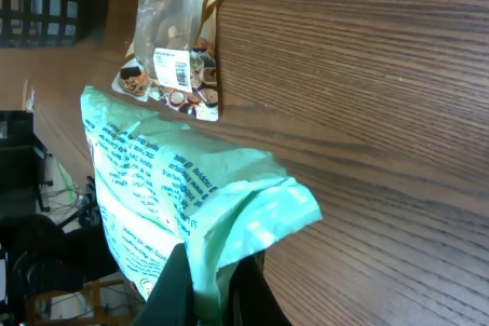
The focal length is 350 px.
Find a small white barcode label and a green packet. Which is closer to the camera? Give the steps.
Small white barcode label: pixel (173, 60), depth: about 33.5 cm
Green packet: pixel (197, 190), depth: about 8.3 cm
Compare the depths: 8.3 < 33.5
Closer: green packet
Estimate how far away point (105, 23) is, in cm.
52.4
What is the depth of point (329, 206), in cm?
25.8
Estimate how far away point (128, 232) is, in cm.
12.4
